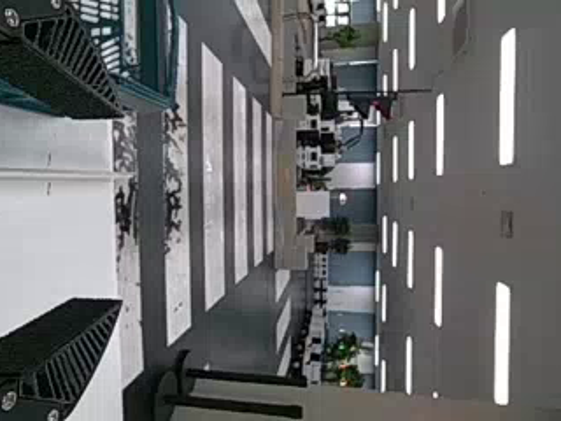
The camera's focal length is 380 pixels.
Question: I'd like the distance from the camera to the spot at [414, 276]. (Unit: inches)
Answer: 317.8in

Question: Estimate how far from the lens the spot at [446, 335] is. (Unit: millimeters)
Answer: 5803mm

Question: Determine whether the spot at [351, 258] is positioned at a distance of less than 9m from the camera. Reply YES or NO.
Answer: NO

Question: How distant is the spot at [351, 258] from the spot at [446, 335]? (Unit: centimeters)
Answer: 862.7cm

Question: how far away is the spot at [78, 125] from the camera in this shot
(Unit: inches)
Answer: 20.3in

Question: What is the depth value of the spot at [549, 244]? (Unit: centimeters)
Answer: 305.3cm

